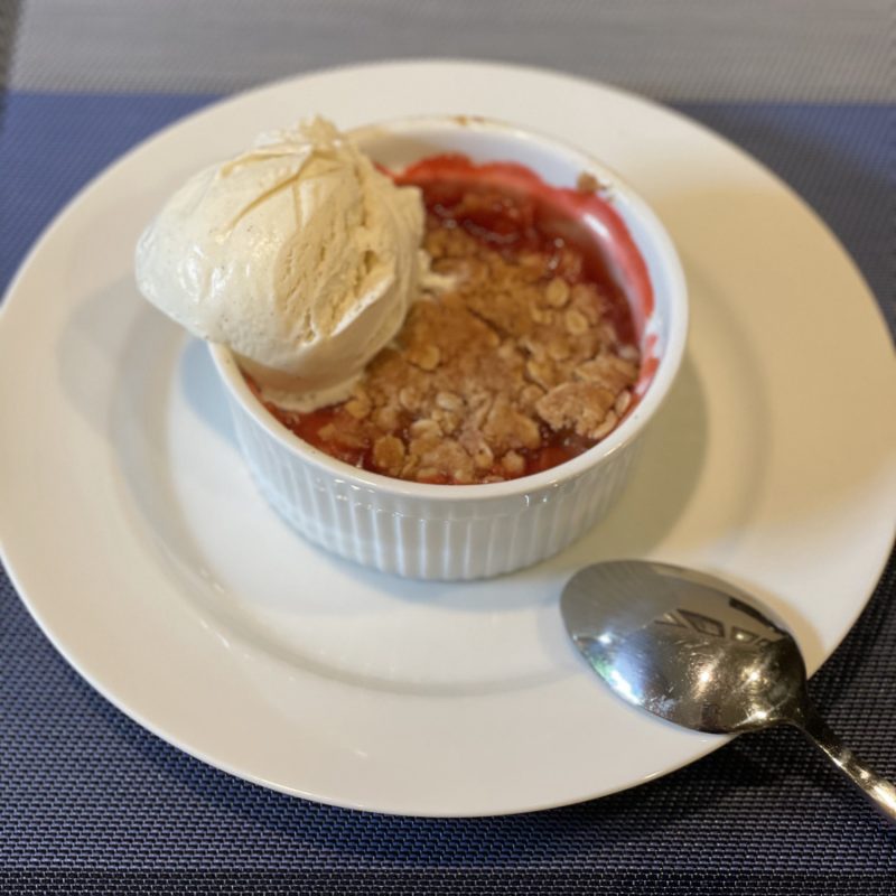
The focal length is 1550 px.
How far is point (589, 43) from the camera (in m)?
0.463
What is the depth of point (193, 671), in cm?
32.0
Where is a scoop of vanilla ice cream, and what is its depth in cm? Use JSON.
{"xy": [288, 261], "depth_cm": 32.4}
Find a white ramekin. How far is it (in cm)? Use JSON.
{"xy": [490, 507], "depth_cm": 32.0}
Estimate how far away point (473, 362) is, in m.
0.351
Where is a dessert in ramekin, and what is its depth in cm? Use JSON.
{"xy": [560, 400], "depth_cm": 34.3}
